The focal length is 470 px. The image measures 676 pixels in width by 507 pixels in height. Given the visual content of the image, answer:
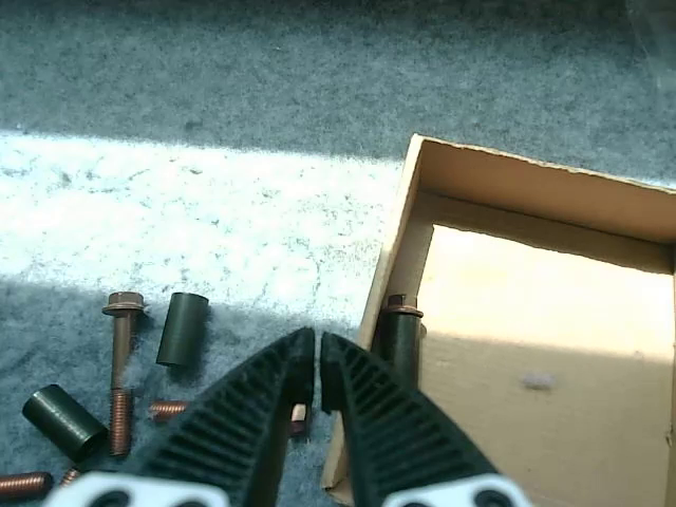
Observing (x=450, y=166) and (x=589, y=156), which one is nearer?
(x=450, y=166)

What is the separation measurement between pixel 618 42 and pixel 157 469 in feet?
1.128

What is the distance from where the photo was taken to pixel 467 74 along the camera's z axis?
292 mm

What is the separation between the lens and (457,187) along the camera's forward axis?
0.248 metres

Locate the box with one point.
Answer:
[395, 255]

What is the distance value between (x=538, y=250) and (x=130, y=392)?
0.213 meters

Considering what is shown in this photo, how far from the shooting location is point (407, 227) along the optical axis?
0.255 metres

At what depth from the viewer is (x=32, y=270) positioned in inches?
9.79

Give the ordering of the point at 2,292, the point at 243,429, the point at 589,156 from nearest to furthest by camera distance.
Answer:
the point at 243,429, the point at 2,292, the point at 589,156

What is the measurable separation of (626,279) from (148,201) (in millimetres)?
256

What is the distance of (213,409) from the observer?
94 millimetres

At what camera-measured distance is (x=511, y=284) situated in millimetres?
243

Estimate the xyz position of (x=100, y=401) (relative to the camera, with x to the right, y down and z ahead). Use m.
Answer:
(-0.118, 0.070, 0.226)

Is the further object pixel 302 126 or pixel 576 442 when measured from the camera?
pixel 302 126

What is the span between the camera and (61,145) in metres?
0.276

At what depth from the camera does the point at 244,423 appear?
91mm

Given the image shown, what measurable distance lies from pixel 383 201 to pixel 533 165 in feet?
0.264

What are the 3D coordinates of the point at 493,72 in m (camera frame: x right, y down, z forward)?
(0.088, -0.111, 0.293)
